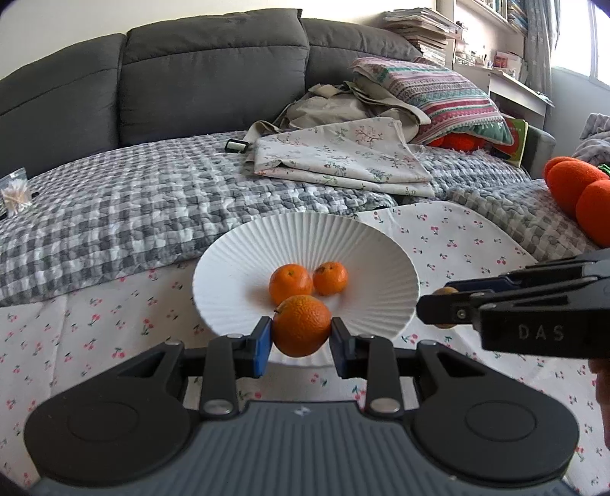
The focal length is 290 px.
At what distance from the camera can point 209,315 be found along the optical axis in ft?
0.712

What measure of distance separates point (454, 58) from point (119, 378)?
5.792 ft

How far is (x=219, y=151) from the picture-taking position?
0.554 meters

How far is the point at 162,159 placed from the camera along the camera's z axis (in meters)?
0.515

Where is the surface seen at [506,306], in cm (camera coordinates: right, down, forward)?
(8.5, 2.1, 9.4)

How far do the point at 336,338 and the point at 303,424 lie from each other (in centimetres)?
6.4

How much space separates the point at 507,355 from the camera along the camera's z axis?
216 mm

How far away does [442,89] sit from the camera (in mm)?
550

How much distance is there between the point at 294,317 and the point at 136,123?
788mm

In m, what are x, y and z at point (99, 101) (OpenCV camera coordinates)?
(-0.580, -0.445, 0.571)

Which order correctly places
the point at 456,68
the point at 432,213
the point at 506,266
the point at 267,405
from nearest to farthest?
the point at 267,405, the point at 506,266, the point at 432,213, the point at 456,68

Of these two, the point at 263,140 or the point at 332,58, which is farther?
the point at 332,58

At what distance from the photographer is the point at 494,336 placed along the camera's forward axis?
94 mm

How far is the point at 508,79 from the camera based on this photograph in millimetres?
922

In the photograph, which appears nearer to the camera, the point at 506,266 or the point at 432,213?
the point at 506,266

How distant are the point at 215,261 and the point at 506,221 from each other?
0.419m

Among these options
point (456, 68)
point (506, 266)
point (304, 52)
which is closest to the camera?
point (506, 266)

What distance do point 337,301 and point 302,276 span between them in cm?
4.8

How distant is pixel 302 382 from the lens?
0.212 m

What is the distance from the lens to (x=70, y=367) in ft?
0.637

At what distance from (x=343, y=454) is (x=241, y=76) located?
85.3cm

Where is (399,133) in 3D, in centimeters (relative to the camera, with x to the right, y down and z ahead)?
(20.4, -25.4, 52.4)

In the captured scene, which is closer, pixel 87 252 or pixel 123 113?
pixel 87 252
